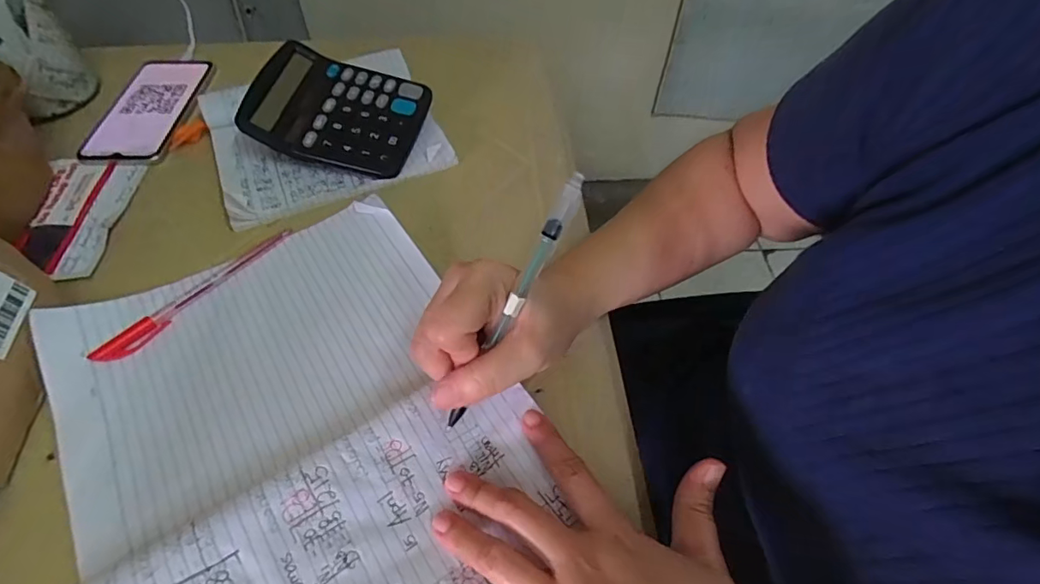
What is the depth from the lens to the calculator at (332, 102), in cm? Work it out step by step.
Edge pixels: (250, 84), (416, 141)
True span parallel to the image plane ≈ 16.1 cm
Apparent span = √((416 - 250)² + (141 - 84)²) = 176 px
Focal length ≈ 510 px
Depth = focal length × true span / apparent span = 510 × 16.1 / 176 = 46.7 cm
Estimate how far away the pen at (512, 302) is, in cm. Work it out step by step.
Edge pixels: (583, 174), (449, 428)
True span parallel to the image plane ≈ 15.8 cm
Apparent span = √((583 - 449)² + (428 - 174)²) = 287 px
Depth = focal length × true span / apparent span = 510 × 15.8 / 287 = 28.1 cm
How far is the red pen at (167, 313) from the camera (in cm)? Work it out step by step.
Edge pixels: (97, 362), (290, 233)
True span parallel to the image plane ≈ 17.0 cm
Apparent span = √((290 - 97)² + (362 - 233)²) = 232 px
Depth = focal length × true span / apparent span = 510 × 17.0 / 232 = 37.4 cm
